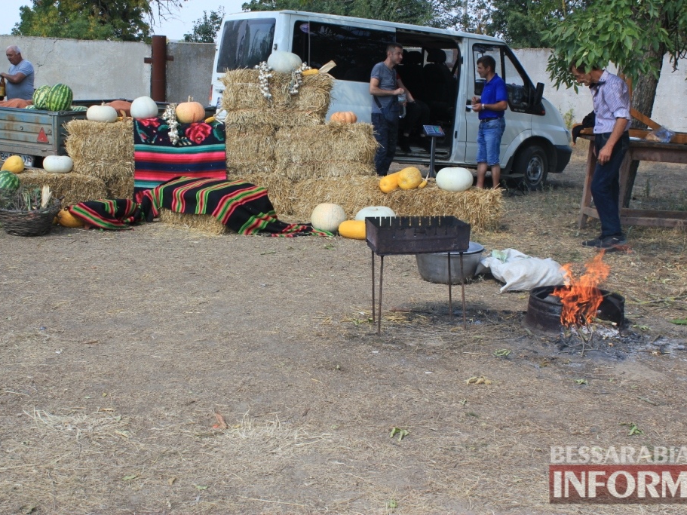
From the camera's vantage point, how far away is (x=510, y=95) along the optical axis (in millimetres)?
12016

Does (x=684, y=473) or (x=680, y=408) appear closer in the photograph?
(x=684, y=473)

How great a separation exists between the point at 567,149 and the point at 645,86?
83.2 inches

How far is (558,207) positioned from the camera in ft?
35.5

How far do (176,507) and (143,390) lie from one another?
1.23 metres

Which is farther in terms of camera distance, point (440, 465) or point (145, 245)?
point (145, 245)

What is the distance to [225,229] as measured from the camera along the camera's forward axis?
8.66 m

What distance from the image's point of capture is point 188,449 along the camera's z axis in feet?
11.9

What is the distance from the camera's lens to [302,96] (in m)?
9.99

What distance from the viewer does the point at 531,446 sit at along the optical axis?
3.75 m

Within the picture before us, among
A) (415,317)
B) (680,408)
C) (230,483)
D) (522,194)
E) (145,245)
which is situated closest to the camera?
(230,483)

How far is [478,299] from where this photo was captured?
629cm

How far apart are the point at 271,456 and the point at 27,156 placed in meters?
7.57

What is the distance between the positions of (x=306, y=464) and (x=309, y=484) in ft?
0.55

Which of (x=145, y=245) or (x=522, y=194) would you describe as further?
(x=522, y=194)

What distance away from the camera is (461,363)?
4.80 meters

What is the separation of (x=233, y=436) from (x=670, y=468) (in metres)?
2.14

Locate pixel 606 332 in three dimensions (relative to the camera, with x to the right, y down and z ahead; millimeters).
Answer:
(1854, 532, 5238)

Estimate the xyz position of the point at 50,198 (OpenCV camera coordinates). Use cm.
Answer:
(-335, -67, 837)

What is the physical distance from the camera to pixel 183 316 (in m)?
5.62

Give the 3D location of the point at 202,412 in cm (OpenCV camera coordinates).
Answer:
(-77, 85, 400)

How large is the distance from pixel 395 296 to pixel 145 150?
4748 millimetres

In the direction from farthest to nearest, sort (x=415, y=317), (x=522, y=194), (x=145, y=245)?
(x=522, y=194) → (x=145, y=245) → (x=415, y=317)
